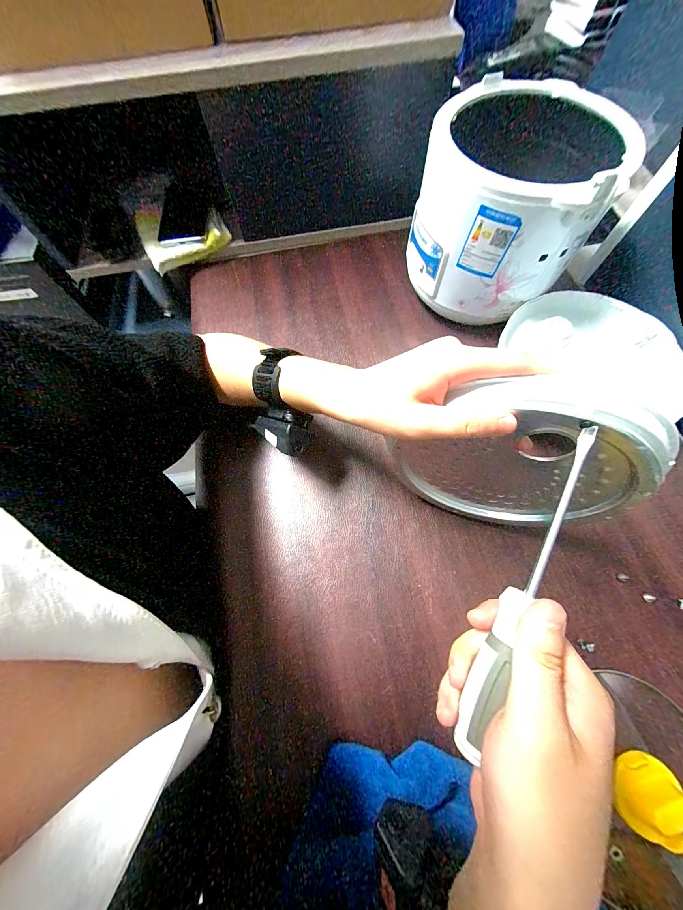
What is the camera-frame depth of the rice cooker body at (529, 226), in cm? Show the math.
Opposite edges: (596, 93), (431, 309)
Actual size parallel to the image plane ≈ 33.0 cm
Size in the image = √((596 − 431)² + (309 − 93)²) = 272 px
Focal length ≈ 300 px
Distance from the camera = focal length × actual size ÷ size in the image = 300 × 33.0 ÷ 272 = 36.4 cm
